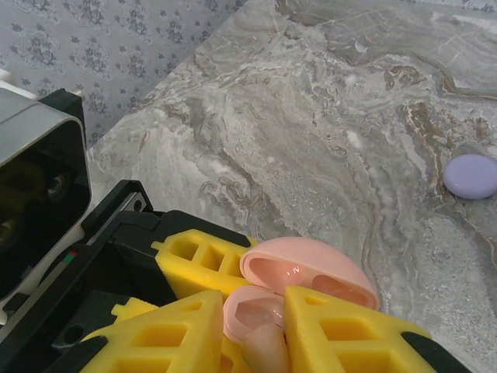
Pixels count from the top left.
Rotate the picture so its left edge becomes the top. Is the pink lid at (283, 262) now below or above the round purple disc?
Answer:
above
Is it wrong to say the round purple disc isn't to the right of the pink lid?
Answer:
yes
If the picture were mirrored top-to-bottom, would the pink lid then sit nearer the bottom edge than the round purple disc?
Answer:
no
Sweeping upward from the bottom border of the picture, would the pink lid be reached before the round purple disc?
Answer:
yes
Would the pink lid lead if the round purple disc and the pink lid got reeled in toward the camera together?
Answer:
yes
